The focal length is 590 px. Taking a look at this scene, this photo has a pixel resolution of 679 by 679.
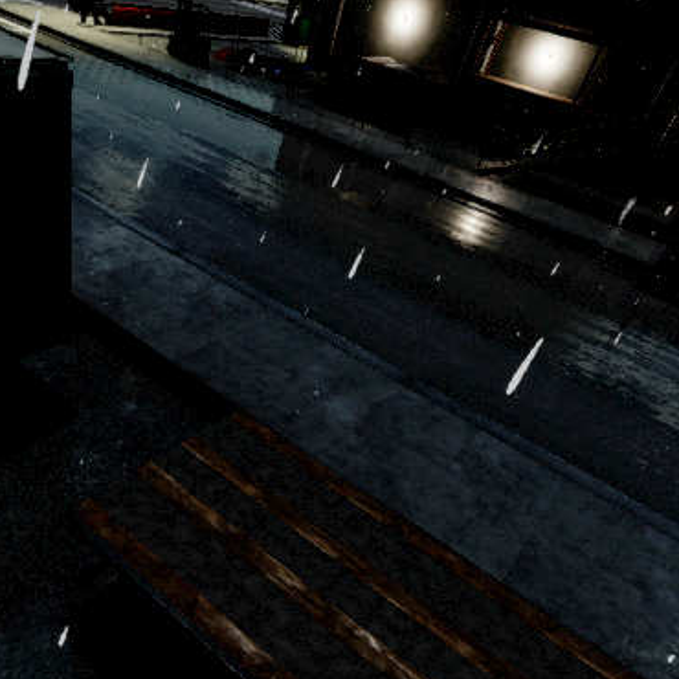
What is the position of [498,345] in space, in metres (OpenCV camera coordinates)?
(2.91, 0.20, 11.94)

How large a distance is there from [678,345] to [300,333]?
911cm

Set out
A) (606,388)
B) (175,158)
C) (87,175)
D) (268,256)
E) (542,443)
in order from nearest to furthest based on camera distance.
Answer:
(542,443) < (606,388) < (268,256) < (87,175) < (175,158)

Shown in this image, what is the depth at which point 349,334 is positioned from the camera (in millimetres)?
10720

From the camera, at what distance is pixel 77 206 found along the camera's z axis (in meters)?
11.7

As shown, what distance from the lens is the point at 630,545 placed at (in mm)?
7482

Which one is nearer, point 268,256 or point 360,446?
point 360,446

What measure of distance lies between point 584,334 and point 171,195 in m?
9.71

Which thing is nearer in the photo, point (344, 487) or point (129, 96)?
point (344, 487)

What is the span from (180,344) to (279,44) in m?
38.3

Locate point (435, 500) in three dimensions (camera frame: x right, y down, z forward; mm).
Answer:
(1136, 1949, 7156)

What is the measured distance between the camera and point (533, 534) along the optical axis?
713cm

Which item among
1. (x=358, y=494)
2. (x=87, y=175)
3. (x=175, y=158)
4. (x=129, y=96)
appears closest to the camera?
(x=358, y=494)

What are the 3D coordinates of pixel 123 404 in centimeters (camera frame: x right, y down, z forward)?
(-296, 87, 767)

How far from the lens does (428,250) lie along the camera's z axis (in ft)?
51.0

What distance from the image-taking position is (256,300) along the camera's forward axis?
33.7ft

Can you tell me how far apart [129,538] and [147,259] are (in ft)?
24.3

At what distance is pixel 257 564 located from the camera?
4136 millimetres

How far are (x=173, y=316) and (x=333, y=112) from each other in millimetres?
19839

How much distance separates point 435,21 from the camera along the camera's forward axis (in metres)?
30.6

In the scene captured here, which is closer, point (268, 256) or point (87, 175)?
point (268, 256)

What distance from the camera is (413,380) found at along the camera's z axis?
370 inches

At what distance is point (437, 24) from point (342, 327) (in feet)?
80.0
